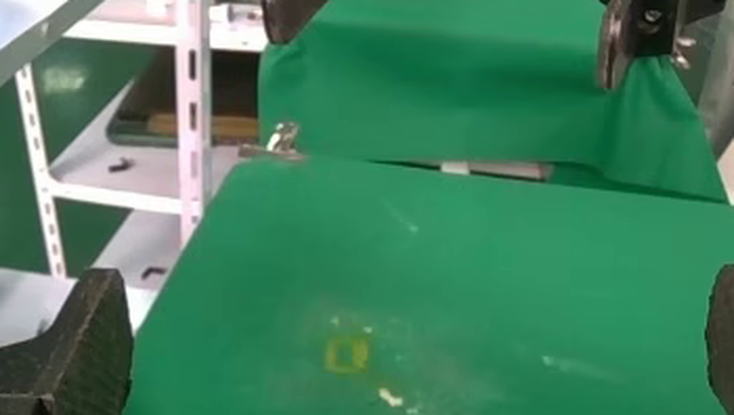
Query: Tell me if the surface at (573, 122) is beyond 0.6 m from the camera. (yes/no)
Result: yes
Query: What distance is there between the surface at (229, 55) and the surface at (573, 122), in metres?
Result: 0.69
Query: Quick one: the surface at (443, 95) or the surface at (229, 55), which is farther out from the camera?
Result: surface at (229, 55)
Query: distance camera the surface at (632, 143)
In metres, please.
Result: 1.34
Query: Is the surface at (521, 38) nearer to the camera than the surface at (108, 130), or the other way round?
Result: surface at (521, 38)
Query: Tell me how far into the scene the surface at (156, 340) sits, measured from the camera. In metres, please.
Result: 0.67
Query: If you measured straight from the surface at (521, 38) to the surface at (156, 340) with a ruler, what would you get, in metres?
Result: 0.80
